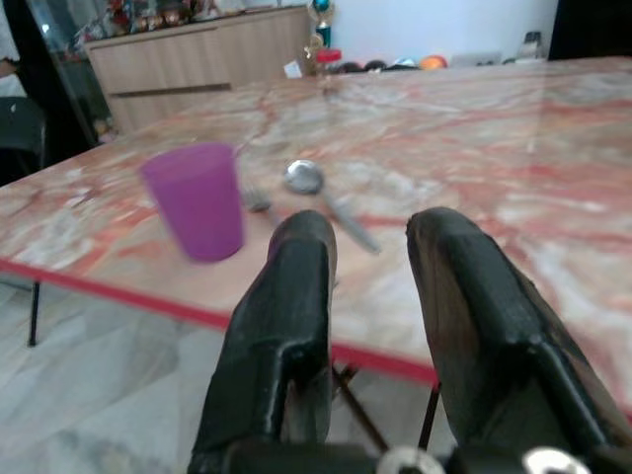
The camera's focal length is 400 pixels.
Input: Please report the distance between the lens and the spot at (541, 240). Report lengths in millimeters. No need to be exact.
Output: 297 mm.
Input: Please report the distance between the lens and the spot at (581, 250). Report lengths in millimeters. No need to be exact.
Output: 281 mm.
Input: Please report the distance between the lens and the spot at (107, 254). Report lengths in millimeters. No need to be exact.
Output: 363 mm.
